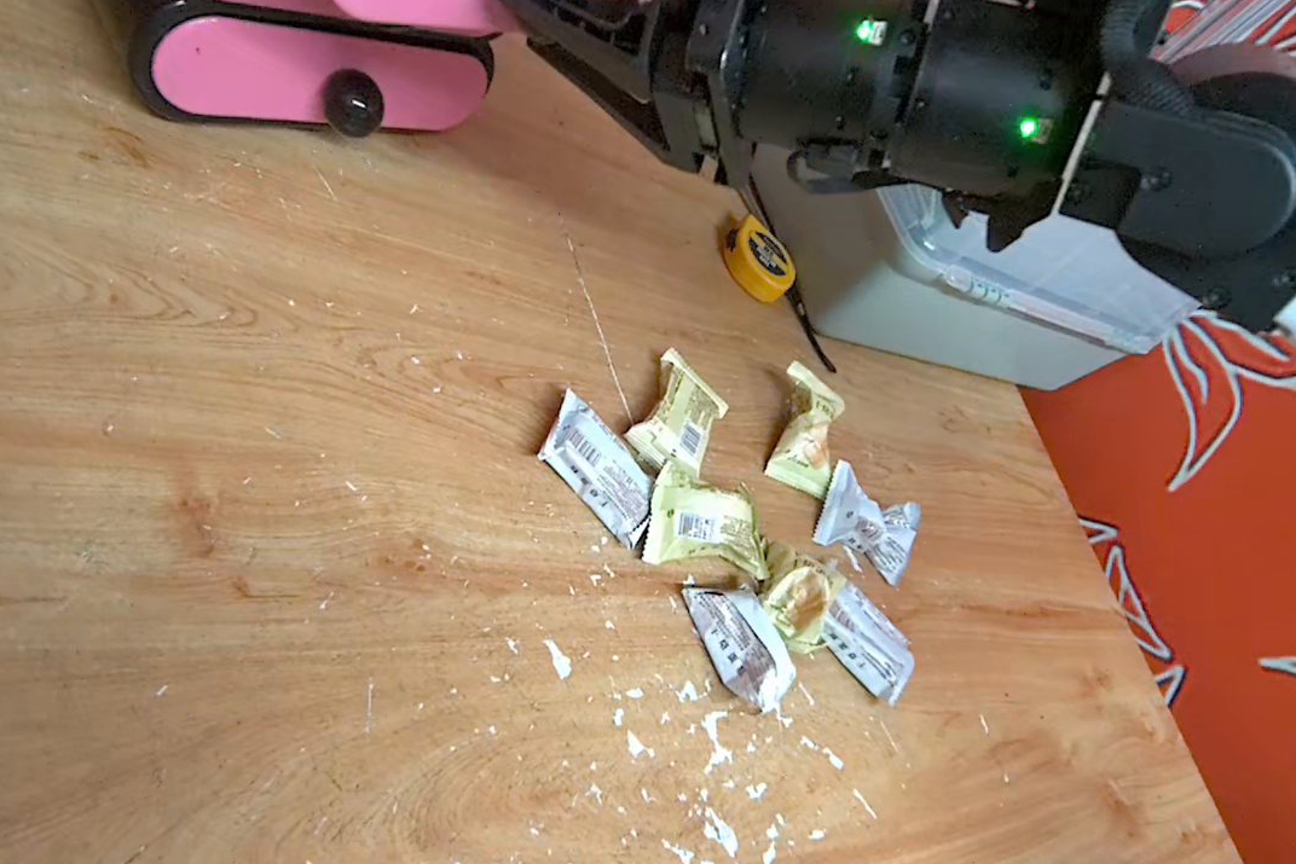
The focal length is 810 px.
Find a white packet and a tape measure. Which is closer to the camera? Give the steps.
White packet: at (855, 522), depth ≈ 52.5 cm
Tape measure: at (758, 260), depth ≈ 62.0 cm
Comparison: 52.5 < 62.0
Closer to the camera: white packet
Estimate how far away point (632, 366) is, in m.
0.508
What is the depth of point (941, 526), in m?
0.630
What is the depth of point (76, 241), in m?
0.338
